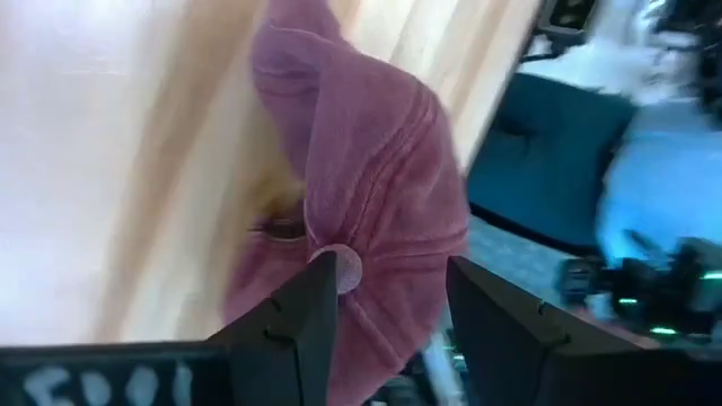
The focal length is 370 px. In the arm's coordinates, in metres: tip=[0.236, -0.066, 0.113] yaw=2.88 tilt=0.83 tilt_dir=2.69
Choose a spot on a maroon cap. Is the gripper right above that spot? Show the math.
Maroon cap: pixel (404, 244)
Where the gripper would land: (210, 168)
Gap right in the image ≈ 0.020 m
Gap up in the image ≈ -0.006 m
Image right, in the arm's axes = (cos(yaw), sin(yaw)) = (cos(2.88), sin(2.88)) = (-0.966, 0.259)
Image up, in the arm's axes = (-sin(yaw), cos(yaw)) = (-0.259, -0.966)
Move = gap right × image right + gap up × image up = 0.020 × (-0.966, 0.259) + (-0.006) × (-0.259, -0.966) = (-0.018, 0.011) m
New position = tip + move = (0.236, -0.066) + (-0.018, 0.011) = (0.218, -0.055) m
Length of the move = √((-0.018)² + 0.011²) = 0.021 m
Lined up (within 0.02 m)? 0.021 ≥ 0.02, so no
